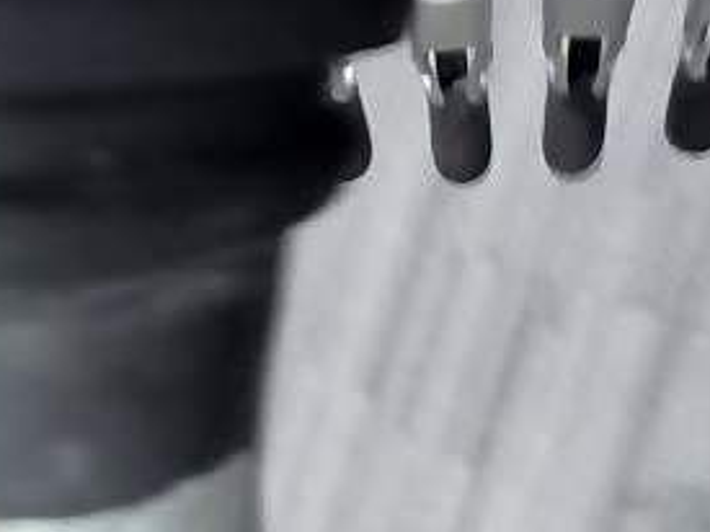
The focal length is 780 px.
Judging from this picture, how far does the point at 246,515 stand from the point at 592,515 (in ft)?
1.841

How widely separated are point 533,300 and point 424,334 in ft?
0.341

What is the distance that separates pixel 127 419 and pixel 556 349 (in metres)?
0.584

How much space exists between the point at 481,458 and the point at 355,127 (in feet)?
1.996

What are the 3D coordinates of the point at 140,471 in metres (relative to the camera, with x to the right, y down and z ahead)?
(-0.021, 0.020, 0.078)

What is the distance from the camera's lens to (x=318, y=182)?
0.226ft

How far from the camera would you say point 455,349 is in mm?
673

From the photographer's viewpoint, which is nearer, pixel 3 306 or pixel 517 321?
pixel 3 306

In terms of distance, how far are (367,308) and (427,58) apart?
581 millimetres

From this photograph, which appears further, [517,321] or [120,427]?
[517,321]

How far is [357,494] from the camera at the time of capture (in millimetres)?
703

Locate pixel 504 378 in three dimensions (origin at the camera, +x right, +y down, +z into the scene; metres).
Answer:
(0.126, 0.095, 0.645)

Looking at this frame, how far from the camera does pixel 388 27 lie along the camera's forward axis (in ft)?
0.217

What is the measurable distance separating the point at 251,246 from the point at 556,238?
0.596 m

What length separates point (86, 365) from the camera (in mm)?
68

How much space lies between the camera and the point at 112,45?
55mm

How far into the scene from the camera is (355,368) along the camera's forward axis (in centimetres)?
72.0

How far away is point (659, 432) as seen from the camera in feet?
1.876

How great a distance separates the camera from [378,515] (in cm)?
69.0

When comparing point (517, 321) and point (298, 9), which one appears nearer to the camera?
point (298, 9)

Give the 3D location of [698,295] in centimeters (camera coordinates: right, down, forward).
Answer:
(26.3, 2.3, 57.3)
